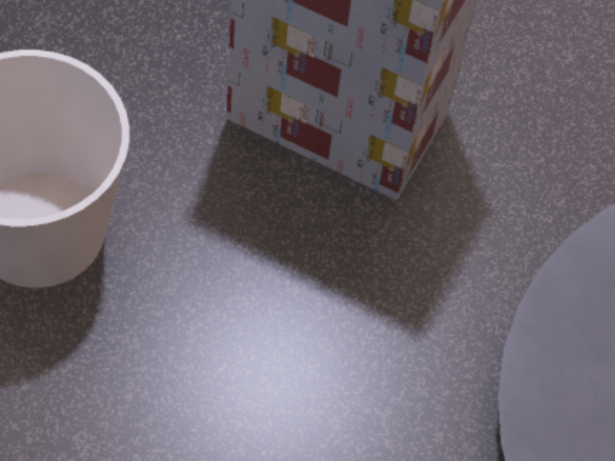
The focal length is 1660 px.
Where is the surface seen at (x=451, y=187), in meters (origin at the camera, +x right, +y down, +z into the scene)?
(0.066, -0.020, 0.768)

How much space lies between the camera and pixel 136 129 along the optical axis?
773 millimetres

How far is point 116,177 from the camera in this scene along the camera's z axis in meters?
0.671

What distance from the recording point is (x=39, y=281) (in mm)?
722

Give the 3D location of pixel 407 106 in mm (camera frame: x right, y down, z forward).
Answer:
(42, -52, 698)

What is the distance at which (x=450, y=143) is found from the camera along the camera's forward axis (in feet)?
2.559

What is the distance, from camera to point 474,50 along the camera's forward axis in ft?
2.649

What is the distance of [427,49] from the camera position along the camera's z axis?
2.165 ft

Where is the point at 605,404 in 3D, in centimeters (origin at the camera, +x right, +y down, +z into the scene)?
(12.7, 7.4, 71.3)

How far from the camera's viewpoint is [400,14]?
651 millimetres

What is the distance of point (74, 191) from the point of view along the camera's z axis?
750 millimetres

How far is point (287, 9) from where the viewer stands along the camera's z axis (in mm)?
684
